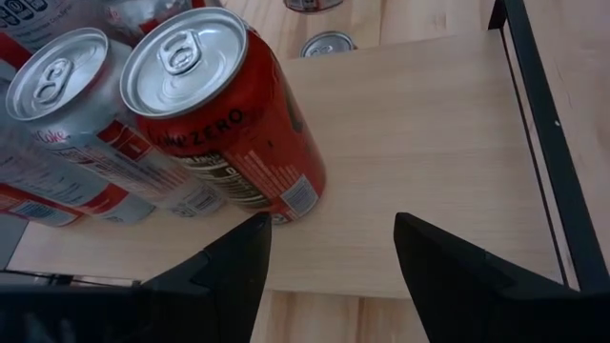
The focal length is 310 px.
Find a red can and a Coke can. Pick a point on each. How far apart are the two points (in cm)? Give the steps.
Red can: pixel (24, 205), depth ≈ 21.0 cm
Coke can: pixel (206, 91), depth ≈ 10.4 cm
Offset in the image plane ≈ 16.8 cm
Depth offset = 21.0 - 10.4 = 10.6 cm
Total distance = √(offset in the image plane² + depth offset²) = √(16.8² + 10.6²) = 19.9 cm
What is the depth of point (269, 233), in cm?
10.1
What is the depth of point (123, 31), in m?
0.170
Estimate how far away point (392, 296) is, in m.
0.174
